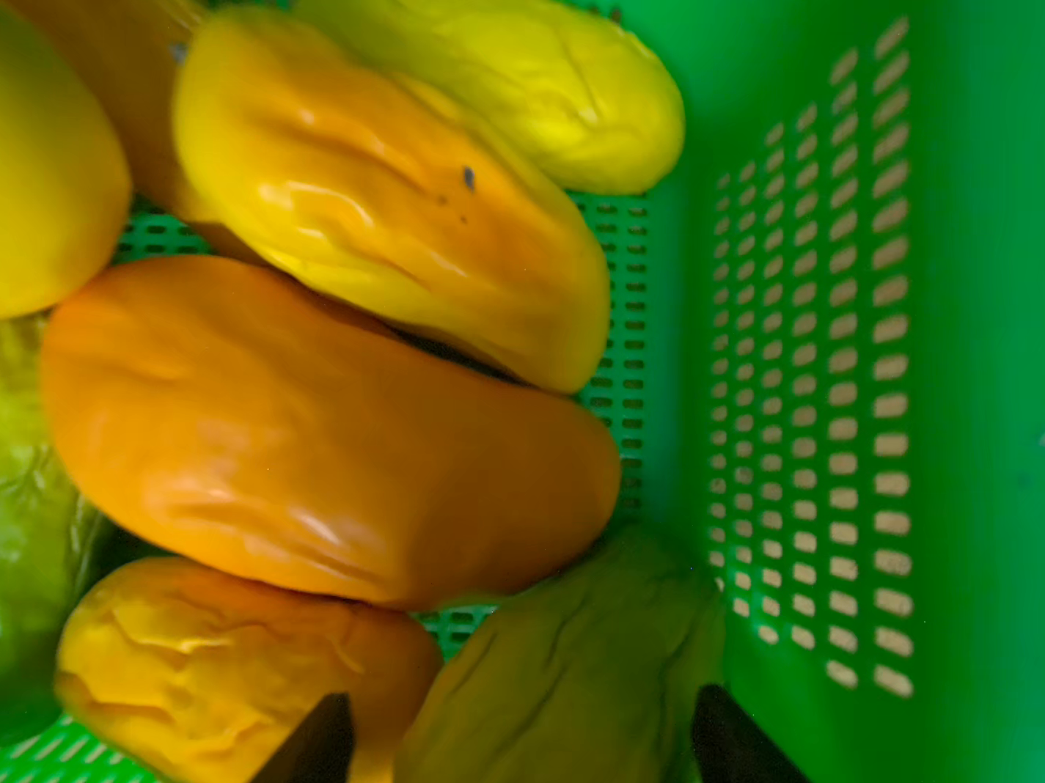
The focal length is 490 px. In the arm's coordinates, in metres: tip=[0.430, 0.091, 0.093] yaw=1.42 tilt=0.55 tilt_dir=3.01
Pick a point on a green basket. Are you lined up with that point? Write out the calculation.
Green basket: pixel (826, 392)
Where the gripper would land: (513, 717)
Error right in the image ≈ 0.071 m
Error up in the image ≈ 0.062 m
Image right, in the arm's axes = (cos(yaw), sin(yaw)) = (cos(1.42), sin(1.42)) = (0.150, 0.989)
Image up, in the arm's axes = (-sin(yaw), cos(yaw)) = (-0.989, 0.150)
Move = error right · image right + error up · image up = 0.071 · (0.150, 0.989) + 0.062 · (-0.989, 0.150) = (-0.051, 0.080) m
Goal = tip + move = (0.430, 0.091) + (-0.051, 0.080) = (0.379, 0.171) m
Length of the move = √((-0.051)² + 0.080²) = 0.095 m
Lined up (within 0.02 m)? 0.095 ≥ 0.02, so no
